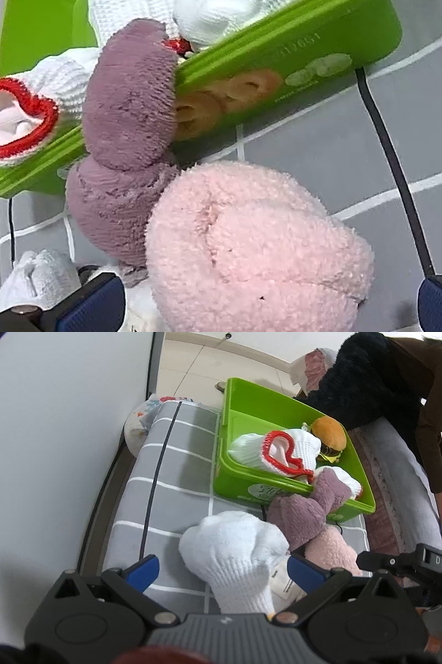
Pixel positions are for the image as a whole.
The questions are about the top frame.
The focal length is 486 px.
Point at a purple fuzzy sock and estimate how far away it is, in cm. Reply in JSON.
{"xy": [128, 111], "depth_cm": 18.9}
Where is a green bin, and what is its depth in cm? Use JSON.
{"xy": [306, 52], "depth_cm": 20.2}
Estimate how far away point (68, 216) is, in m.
0.303
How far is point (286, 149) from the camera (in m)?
0.231
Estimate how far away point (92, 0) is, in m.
0.239
